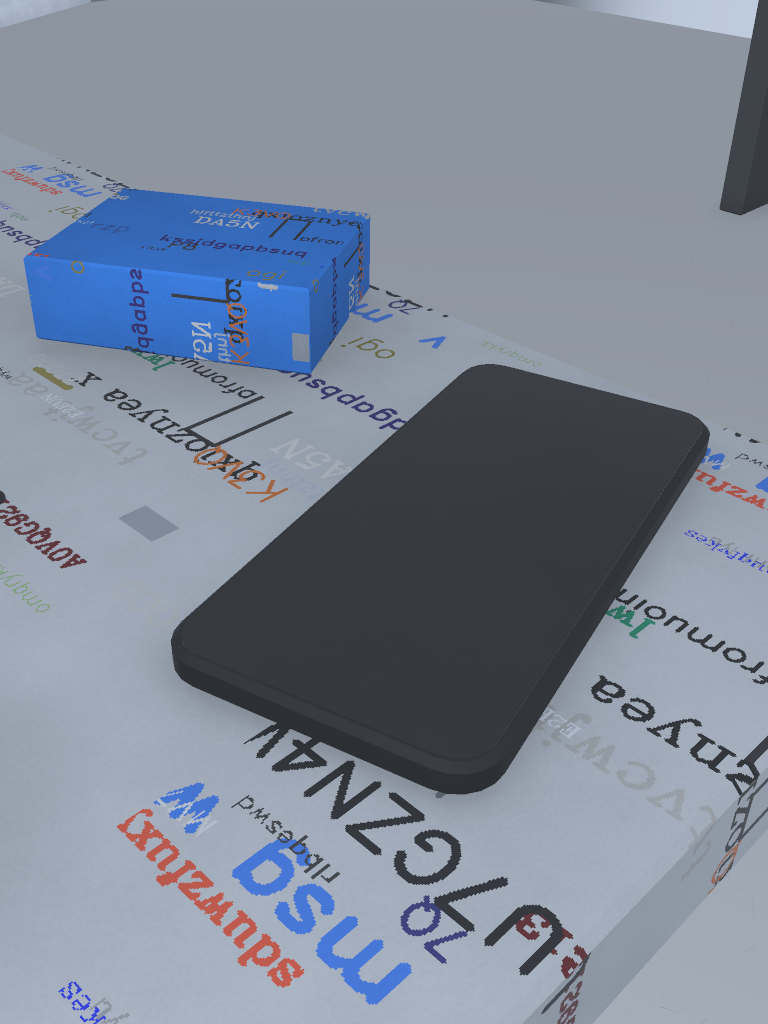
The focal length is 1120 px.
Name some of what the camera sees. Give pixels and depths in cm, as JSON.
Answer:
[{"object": "box", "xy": [202, 279], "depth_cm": 32.0}]

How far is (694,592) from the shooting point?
245mm

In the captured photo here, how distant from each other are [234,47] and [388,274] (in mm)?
2313

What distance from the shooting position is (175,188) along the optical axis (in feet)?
9.333

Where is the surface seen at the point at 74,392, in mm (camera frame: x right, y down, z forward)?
(-88, -34, 317)

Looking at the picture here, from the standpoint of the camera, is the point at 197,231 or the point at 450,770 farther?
the point at 197,231

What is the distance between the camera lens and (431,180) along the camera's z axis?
2.937m

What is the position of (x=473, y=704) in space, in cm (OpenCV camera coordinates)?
(1.6, 3.5, 20.3)

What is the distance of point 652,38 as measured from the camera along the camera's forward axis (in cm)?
453.0

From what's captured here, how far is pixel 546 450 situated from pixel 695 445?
3.8 centimetres

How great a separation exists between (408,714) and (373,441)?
0.112 m

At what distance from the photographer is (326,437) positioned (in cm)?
29.9

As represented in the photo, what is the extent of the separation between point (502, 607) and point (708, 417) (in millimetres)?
1754

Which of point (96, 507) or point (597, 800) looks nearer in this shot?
point (597, 800)

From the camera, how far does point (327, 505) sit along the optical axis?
0.842 feet

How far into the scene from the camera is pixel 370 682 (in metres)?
0.207

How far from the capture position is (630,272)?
2.427 meters

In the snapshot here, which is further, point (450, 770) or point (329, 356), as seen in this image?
point (329, 356)
